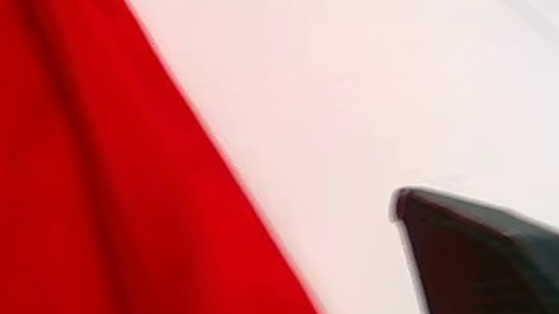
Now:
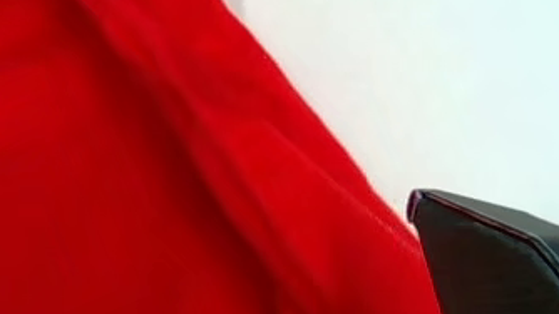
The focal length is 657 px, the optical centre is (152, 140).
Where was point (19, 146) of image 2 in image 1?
out of view
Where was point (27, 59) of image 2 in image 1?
out of view
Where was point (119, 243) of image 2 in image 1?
out of view
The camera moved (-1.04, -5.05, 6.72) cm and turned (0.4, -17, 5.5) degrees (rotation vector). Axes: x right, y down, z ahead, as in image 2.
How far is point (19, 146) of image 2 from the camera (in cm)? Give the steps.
In image 1: out of view, so can't triangulate
Estimated depth ≈ 18.3 cm
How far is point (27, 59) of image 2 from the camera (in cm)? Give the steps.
In image 1: out of view, so can't triangulate
Estimated depth ≈ 20.4 cm
